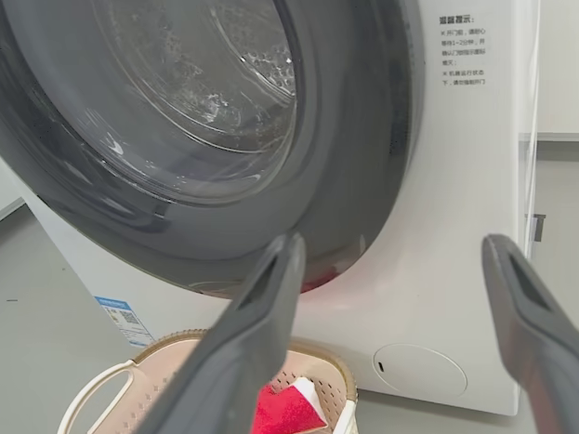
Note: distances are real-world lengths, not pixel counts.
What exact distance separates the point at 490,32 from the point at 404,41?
6.4 centimetres

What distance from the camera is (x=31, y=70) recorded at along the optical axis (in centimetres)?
49.3

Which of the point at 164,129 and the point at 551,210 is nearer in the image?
the point at 164,129

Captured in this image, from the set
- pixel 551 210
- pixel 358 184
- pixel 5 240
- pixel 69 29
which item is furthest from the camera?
pixel 5 240

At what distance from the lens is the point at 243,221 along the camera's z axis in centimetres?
43.0

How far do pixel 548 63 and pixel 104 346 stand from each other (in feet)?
3.11

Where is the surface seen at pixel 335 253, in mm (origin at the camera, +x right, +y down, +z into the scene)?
(38, 28, 376)

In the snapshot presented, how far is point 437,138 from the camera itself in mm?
328

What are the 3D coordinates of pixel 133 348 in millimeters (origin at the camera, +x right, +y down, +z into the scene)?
(-258, 220, 812)

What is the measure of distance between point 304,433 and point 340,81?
40.2 centimetres

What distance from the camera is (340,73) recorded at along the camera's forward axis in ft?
0.95

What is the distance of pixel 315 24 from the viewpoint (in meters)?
0.28

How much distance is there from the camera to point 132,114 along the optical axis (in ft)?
1.71

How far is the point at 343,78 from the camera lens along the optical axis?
0.29 m

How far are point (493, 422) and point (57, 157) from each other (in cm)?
56.5

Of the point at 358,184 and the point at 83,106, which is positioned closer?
the point at 358,184

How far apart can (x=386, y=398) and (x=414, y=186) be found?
34.6 centimetres

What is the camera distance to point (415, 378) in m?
0.51

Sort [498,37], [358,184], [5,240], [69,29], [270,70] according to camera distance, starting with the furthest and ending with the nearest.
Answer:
[5,240]
[69,29]
[270,70]
[358,184]
[498,37]

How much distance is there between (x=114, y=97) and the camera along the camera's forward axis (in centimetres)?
51.6

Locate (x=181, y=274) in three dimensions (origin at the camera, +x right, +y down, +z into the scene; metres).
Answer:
(-0.109, 0.059, 0.498)

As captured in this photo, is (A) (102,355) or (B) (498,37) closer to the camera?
(B) (498,37)

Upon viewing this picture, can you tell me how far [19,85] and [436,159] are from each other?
1.339 feet
